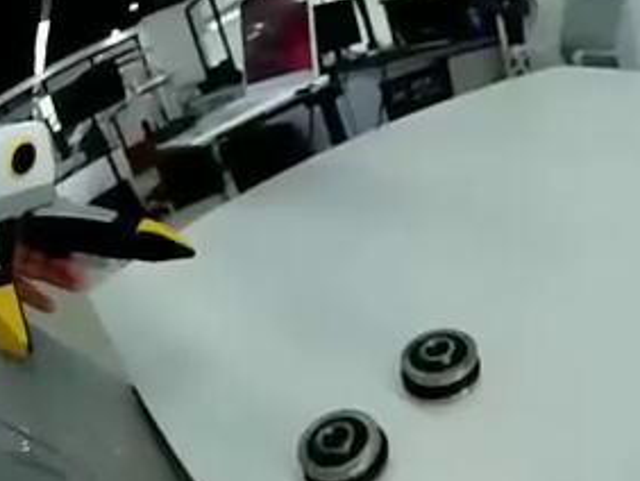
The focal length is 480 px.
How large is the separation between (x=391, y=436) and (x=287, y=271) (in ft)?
0.76

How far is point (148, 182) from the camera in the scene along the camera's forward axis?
4161 mm

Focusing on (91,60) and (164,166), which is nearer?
(164,166)

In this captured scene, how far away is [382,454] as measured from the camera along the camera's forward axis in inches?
8.04

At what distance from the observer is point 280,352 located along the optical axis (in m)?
0.32

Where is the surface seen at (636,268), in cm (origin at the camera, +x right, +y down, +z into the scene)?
(21.3, 1.0, 27.7)

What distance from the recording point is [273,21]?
89.6cm

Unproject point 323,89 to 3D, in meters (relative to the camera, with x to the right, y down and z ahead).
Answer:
(-0.003, -0.275, 0.844)

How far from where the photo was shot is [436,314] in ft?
1.00

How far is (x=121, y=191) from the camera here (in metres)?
3.75

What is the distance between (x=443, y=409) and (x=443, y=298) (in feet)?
0.33

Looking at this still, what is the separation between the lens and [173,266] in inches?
21.78

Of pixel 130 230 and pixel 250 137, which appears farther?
pixel 250 137

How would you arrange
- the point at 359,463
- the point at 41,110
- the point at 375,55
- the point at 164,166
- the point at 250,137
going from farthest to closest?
the point at 41,110 > the point at 164,166 > the point at 250,137 > the point at 375,55 > the point at 359,463

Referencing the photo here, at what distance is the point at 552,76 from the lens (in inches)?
38.14

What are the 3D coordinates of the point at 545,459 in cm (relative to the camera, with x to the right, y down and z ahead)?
(9.9, 9.5, 17.9)

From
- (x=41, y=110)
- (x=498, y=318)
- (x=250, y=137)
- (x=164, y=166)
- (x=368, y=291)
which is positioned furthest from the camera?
(x=41, y=110)

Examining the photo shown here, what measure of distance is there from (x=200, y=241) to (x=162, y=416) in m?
0.32

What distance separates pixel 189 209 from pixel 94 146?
1106mm

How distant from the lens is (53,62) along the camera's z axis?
4.86 m

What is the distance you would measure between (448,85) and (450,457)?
2.39m

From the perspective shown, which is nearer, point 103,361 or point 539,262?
point 539,262
